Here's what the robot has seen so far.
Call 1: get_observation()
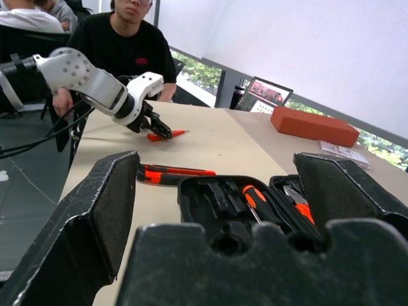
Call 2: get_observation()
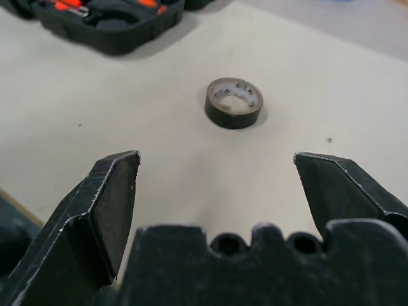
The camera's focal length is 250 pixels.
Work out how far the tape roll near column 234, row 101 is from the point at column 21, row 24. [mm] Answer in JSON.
{"result_mm": 264}
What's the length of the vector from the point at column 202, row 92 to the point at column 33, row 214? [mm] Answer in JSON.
{"result_mm": 172}
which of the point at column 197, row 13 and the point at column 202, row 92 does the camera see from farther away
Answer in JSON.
{"result": "point at column 197, row 13"}
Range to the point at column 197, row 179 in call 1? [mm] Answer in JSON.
{"result_mm": 364}
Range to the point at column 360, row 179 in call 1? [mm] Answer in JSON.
{"result_mm": 68}
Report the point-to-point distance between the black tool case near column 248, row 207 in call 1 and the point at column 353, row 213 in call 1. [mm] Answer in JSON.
{"result_mm": 285}
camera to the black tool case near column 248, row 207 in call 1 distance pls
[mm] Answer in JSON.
{"result_mm": 344}
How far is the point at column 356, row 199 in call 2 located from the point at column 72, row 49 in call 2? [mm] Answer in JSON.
{"result_mm": 296}
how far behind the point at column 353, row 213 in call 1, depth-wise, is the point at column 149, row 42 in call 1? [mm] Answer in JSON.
{"result_mm": 1038}
